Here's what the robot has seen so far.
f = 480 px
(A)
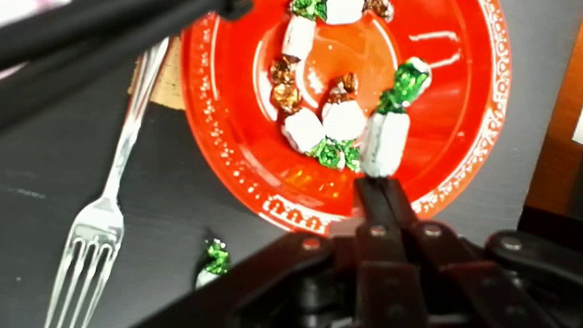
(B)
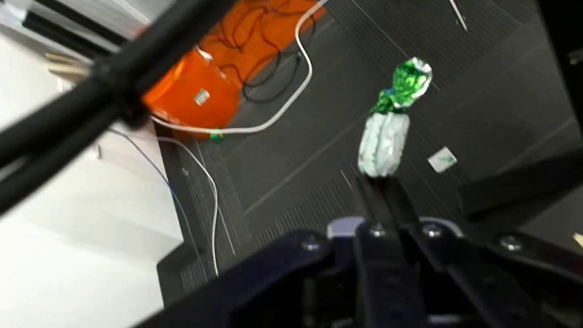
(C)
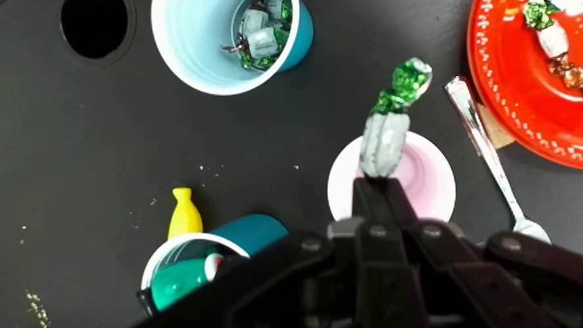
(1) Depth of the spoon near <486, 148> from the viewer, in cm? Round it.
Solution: 37 cm.
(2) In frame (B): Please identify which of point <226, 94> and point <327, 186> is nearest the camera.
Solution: Point <327, 186>.
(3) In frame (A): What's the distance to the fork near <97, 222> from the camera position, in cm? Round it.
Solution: 26 cm.
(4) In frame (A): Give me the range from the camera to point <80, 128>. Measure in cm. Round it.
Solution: 25 cm.
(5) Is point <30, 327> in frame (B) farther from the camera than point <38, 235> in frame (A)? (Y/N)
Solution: Y.
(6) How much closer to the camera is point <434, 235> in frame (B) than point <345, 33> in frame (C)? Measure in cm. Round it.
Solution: 26 cm.
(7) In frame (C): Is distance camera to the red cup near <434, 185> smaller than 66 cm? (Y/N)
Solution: Y.
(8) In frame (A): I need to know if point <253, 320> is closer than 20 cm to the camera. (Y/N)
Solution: Y.
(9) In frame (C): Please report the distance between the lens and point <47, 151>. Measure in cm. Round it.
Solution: 48 cm.
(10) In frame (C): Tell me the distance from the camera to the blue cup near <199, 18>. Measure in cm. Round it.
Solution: 34 cm.
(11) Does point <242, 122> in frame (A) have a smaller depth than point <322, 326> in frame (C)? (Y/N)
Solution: N.
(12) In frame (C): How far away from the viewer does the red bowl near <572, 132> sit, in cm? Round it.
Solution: 33 cm.
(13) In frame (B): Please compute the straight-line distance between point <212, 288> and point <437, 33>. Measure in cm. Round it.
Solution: 144 cm.
